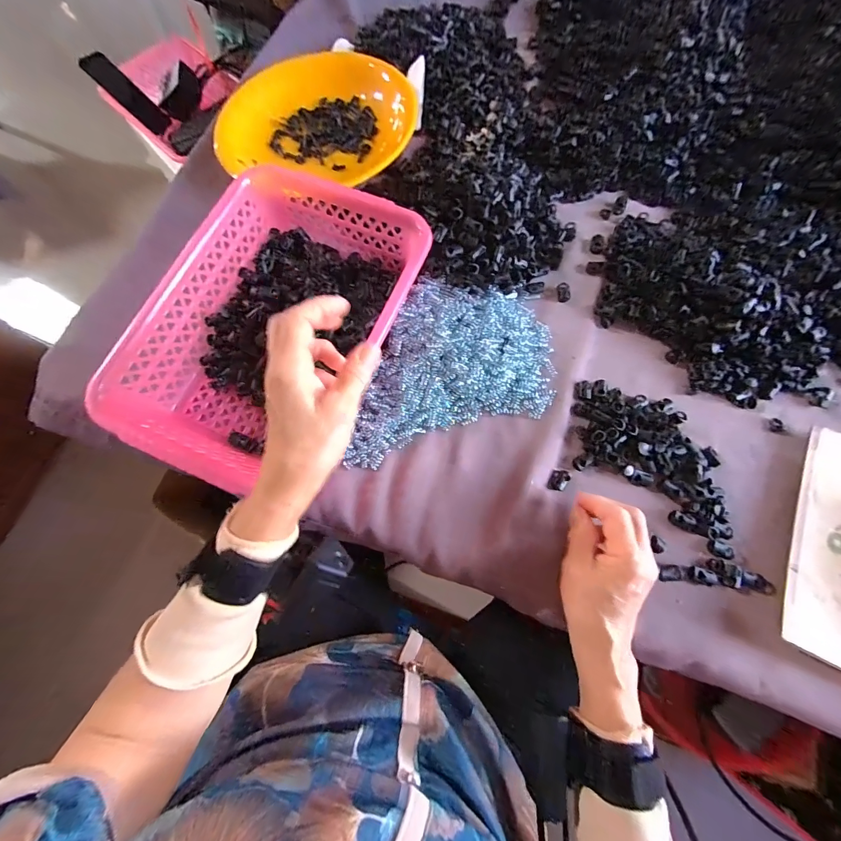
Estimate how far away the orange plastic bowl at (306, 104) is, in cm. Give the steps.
Opposite edges: (220, 110), (419, 126)
Actual span ≈ 25.1 cm
Span in pixels = √((419 − 220)² + (126 − 110)²) = 200 px
Focal length ≈ 380 px
Distance from the camera = focal length × actual span ÷ span in pixels = 380 × 25.1 ÷ 200 = 47.7 cm
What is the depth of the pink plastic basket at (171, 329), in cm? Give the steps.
Opposite edges: (358, 190), (164, 462)
Actual span ≈ 33.0 cm
Span in pixels = √((358 − 164)² + (462 − 190)²) = 334 px
Distance from the camera = focal length × actual span ÷ span in pixels = 380 × 33.0 ÷ 334 = 37.5 cm
